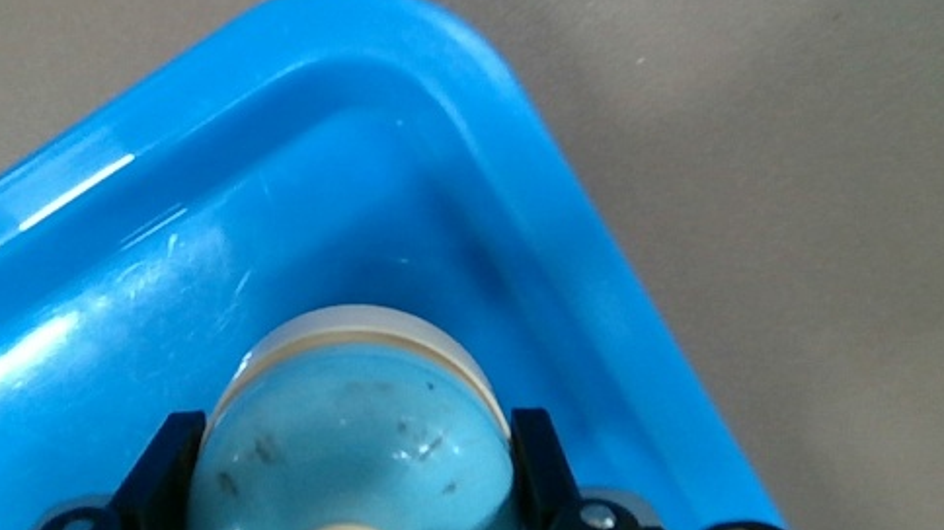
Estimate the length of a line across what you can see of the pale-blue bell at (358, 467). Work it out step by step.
Physical span ~ 5.3 cm
Opposite edges: (196, 467), (513, 467)
Span in pixels = 513 - 196 = 317 px
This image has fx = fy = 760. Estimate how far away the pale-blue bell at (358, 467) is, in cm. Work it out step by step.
Depth = focal length * physical span / span in pixels = 760 * 5.3 / 317 = 12.7 cm
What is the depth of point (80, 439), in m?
0.183
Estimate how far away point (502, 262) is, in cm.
16.7
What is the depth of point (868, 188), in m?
0.167
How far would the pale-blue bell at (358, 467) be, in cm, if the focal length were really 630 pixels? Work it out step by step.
Depth = focal length * physical span / span in pixels = 630 * 5.3 / 317 = 10.5 cm
